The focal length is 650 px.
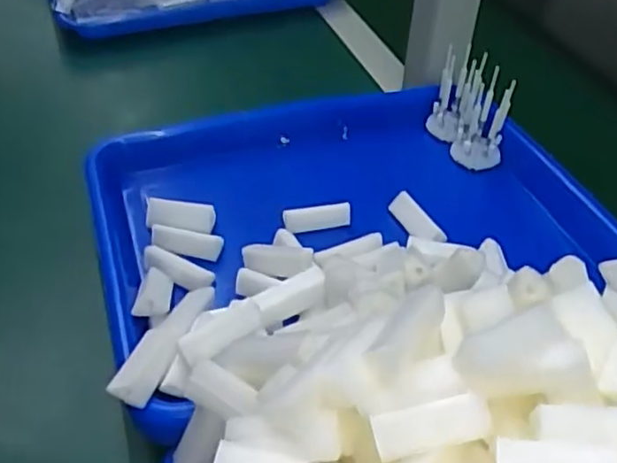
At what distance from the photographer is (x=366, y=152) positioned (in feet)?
1.842

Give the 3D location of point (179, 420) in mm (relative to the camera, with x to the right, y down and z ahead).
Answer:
(-65, 95, 331)

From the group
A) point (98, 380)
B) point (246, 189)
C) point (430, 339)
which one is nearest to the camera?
point (430, 339)

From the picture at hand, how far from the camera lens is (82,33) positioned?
721 millimetres

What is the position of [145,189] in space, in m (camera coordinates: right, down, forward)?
(-0.125, -0.033, 0.500)

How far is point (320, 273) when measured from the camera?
389 mm

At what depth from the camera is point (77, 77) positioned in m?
0.712

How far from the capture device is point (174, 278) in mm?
414

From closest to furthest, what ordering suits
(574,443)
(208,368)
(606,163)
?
(574,443)
(208,368)
(606,163)

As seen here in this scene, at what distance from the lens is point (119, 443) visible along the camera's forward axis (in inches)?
33.08

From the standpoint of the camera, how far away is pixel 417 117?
1.816 ft

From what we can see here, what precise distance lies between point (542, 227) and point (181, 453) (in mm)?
347

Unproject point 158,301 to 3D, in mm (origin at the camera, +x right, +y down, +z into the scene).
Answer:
(-86, 40, 377)

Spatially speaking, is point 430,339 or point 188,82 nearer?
point 430,339

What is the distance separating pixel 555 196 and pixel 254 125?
248 millimetres

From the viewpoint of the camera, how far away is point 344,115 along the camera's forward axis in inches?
21.52

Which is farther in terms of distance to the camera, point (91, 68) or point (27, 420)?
point (27, 420)

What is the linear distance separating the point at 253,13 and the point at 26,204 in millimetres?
364

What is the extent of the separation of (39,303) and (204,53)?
0.381 meters

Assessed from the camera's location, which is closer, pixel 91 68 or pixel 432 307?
pixel 432 307

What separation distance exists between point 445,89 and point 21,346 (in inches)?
24.77

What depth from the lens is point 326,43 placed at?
0.732 meters

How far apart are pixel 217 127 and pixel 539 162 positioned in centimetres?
25.6
